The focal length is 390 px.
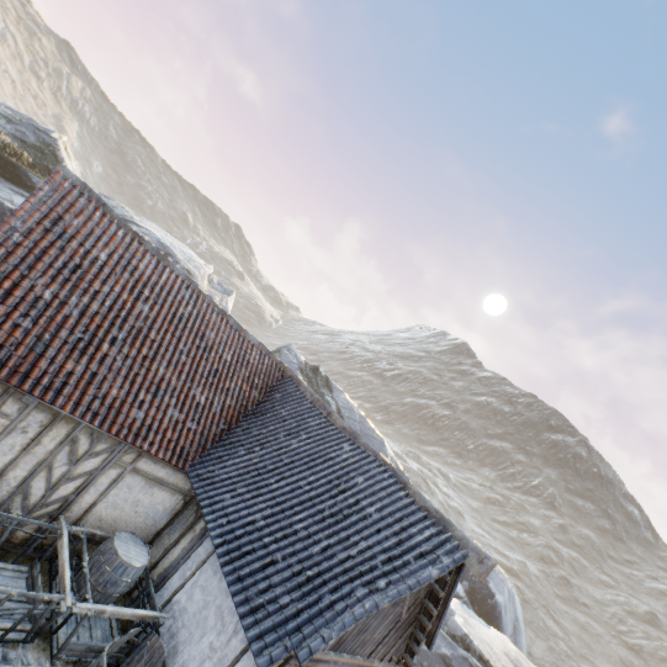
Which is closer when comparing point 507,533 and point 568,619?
point 568,619

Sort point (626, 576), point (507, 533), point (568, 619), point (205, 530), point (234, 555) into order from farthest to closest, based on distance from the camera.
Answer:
1. point (626, 576)
2. point (507, 533)
3. point (568, 619)
4. point (205, 530)
5. point (234, 555)

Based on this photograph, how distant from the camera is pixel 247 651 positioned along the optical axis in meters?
6.36

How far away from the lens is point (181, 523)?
8.85 m

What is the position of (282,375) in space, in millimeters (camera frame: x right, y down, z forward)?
(-1642, 1348, 12416)

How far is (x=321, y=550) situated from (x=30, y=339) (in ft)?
20.3

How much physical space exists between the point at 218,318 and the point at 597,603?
6803 centimetres

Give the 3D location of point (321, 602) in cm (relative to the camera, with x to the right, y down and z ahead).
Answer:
(-21, 419, 608)

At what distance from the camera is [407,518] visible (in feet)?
25.0

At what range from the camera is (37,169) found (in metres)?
23.0

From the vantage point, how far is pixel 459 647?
1540cm

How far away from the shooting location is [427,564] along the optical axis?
6721mm

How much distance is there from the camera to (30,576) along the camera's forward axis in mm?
6836

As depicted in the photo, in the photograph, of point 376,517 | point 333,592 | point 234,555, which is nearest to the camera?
point 333,592

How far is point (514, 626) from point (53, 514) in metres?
29.7

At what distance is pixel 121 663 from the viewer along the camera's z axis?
674 cm

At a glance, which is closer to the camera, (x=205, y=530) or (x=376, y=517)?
(x=376, y=517)

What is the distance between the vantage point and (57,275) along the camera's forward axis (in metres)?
7.17

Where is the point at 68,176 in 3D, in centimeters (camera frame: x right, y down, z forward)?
(-546, -320, 787)

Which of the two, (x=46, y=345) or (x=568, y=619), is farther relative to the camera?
(x=568, y=619)

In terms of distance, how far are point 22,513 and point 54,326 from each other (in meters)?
3.57

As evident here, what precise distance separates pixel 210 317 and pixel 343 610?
7250mm

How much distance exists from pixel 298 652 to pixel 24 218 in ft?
27.7
